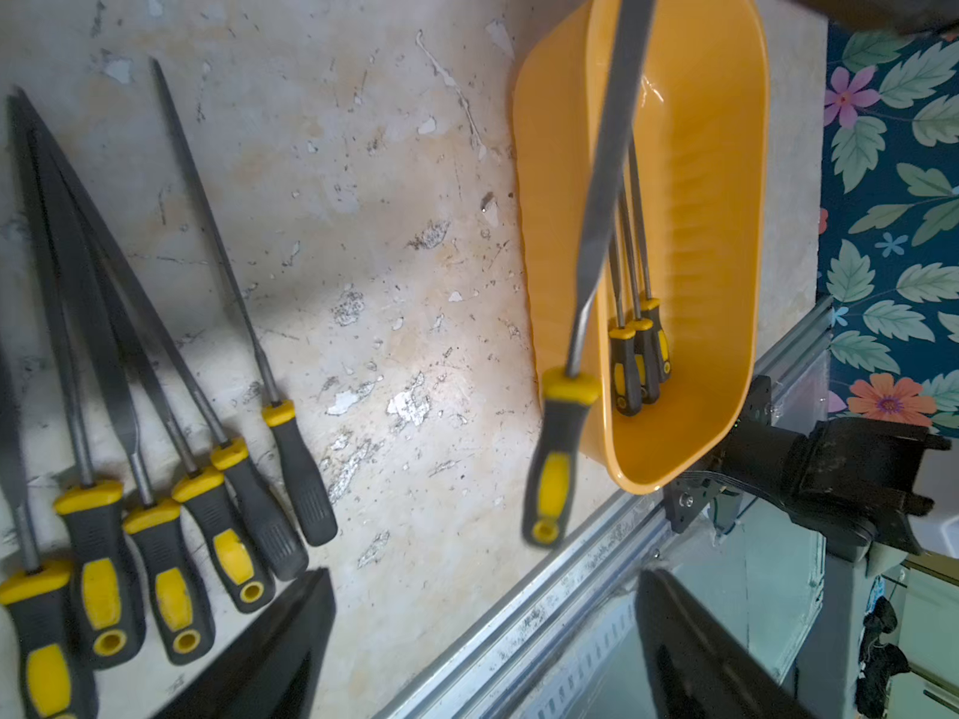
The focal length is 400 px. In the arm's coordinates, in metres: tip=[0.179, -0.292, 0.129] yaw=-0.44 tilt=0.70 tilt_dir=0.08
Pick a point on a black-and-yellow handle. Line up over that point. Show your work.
Black-and-yellow handle: pixel (57, 682)
Going straight down, the gripper lands at: (344, 443)
Gap right in the picture ≈ -0.100 m
Gap up in the picture ≈ -0.055 m
Picture right, in the arm's axes = (cos(yaw), sin(yaw)) = (cos(-0.44), sin(-0.44)) = (0.905, -0.426)
Picture up, in the arm's axes = (-sin(yaw), cos(yaw)) = (0.426, 0.905)
Move = gap right · picture right + gap up · picture up = -0.100 · (0.905, -0.426) + (-0.055) · (0.426, 0.905) = (-0.114, -0.007) m
Target = tip + move = (0.179, -0.292) + (-0.114, -0.007) = (0.065, -0.299) m
Distance to move = √((-0.114)² + (-0.007)²) = 0.114 m
Lined up before the move (within 0.02 m)? 0.114 ≥ 0.02, so no
